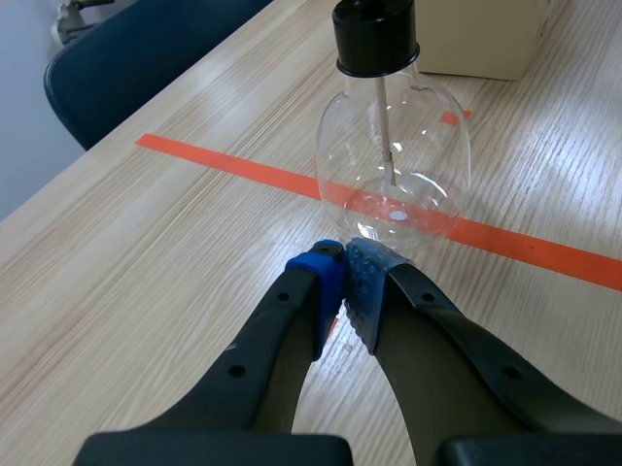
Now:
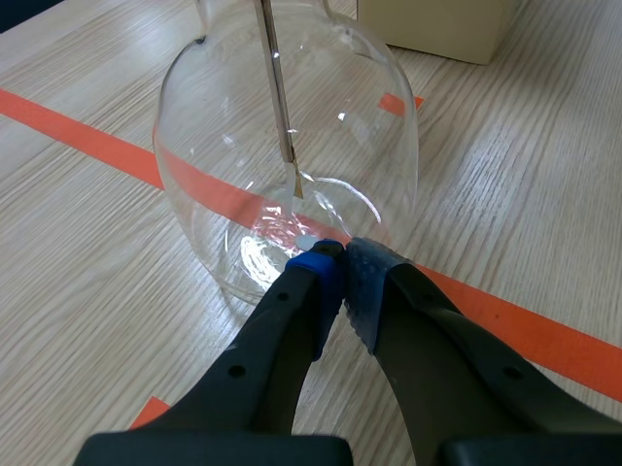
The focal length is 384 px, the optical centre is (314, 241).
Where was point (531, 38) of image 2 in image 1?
[556, 54]
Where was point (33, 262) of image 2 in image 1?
[217, 242]
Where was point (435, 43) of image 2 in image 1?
[478, 68]
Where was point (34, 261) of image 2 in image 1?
[217, 241]
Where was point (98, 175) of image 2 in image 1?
[245, 186]
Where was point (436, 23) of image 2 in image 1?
[477, 55]
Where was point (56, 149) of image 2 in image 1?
[212, 172]
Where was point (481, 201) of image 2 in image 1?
[518, 178]
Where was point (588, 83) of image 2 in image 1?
[603, 84]
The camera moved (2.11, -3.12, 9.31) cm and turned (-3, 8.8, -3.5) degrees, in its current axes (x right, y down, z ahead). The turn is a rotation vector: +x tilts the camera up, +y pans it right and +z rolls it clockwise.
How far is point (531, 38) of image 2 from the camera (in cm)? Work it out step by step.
Match in image 1: (556, 54)
Lens distortion: small
Corrected for the turn = (556, 54) rotated by (3, -8.8, 3.5) degrees = (496, 58)
Disparity in x = 496 - 531 = -35 px
Pixels from centre = 496 - 314 = 182 px
Depth = (focal length * move right - pixels from centre * move ahead) / disparity = (384 * 2.11 - 182 * 9.31) / (-35) = (810.24 - 1694.42) / (-35) = -884.18 / (-35) = 25.3 cm
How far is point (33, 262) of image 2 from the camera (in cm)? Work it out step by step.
Match in image 1: (217, 242)
Lens distortion: small
Corrected for the turn = (217, 242) rotated by (3, -8.8, 3.5) degrees = (152, 213)
Disparity in x = 152 - 33 = 119 px
Pixels from centre = 152 - 314 = -162 px
Depth = (focal length * move right - pixels from centre * move ahead) / disparity = (384 * 2.11 - (-162) * 9.31) / 119 = (810.24 - (-1508.22)) / 119 = 2318.46 / 119 = 19.5 cm
